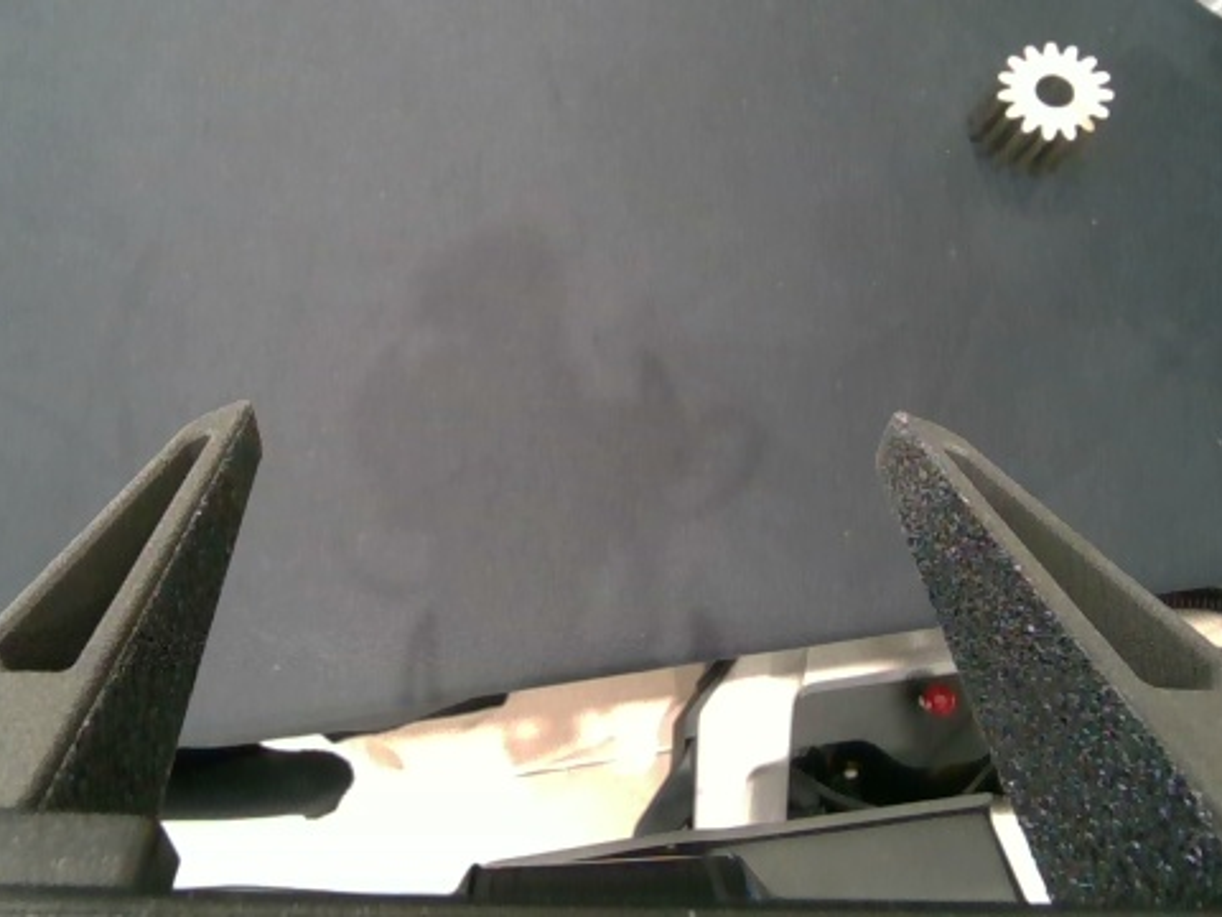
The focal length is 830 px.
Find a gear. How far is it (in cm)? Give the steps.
Location: (1042, 113)
Edge pixels: (998, 76), (1084, 134)
Apparent size = sqrt((1084 - 998)^2 + (134 - 76)^2) = 104 px
True size: about 4.0 cm
Depth = focal length * true size / apparent size = 830 * 4.0 / 104 = 31.9 cm
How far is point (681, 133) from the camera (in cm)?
35.2
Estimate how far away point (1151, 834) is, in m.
0.071
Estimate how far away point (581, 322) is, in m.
0.338
